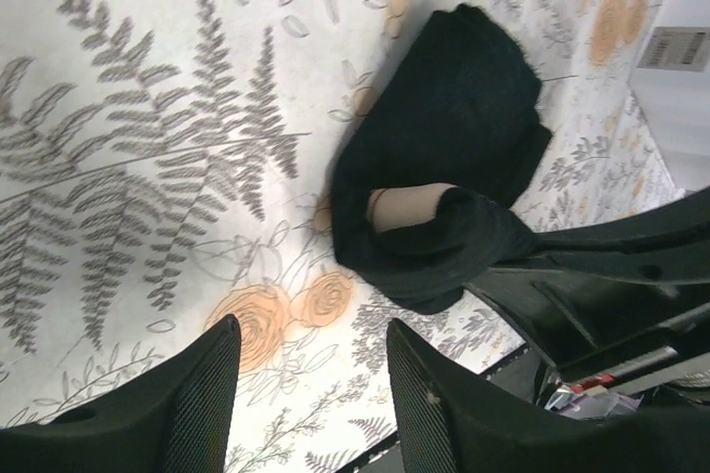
Query: distance left right from fingers to the black cloth at column 451, row 130?
[1] left 6 centimetres [2] right 6 centimetres
Result: 2
Query: How much farther forward along the gripper's axis is the black cloth at column 451, row 130 than the fingertips?
[1] 1 centimetre [2] 8 centimetres [3] 4 centimetres [4] 2 centimetres
Result: 2
